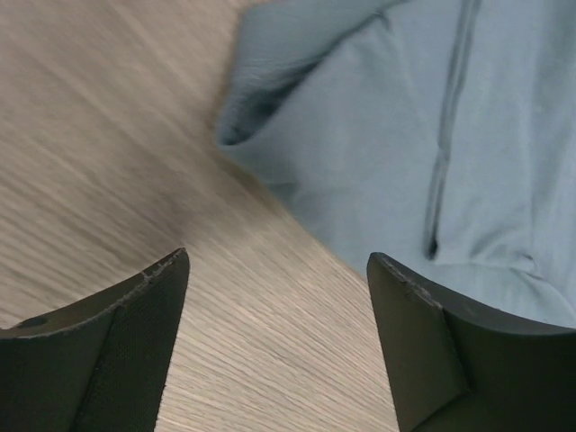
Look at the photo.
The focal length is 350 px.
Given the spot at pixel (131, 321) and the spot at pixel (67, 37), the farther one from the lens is the spot at pixel (67, 37).
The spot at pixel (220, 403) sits 0.190 m from the camera.
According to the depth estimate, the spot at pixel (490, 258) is 0.266 m from the camera.
